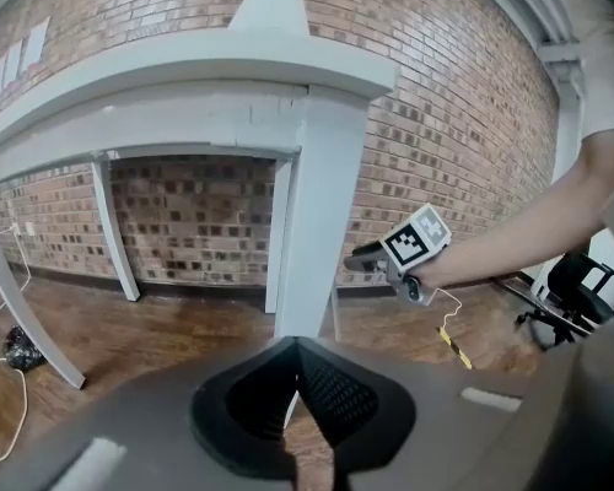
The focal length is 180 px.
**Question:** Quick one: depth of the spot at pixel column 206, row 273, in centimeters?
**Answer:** 80.4 centimeters

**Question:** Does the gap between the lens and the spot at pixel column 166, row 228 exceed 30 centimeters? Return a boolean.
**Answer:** true

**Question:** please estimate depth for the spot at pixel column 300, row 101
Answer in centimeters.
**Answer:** 12.1 centimeters

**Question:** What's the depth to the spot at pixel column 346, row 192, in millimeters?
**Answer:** 155 millimeters

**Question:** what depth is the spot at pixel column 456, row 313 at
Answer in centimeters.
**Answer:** 100.6 centimeters

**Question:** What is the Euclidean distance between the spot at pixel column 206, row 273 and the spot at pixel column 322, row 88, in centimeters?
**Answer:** 88.2 centimeters

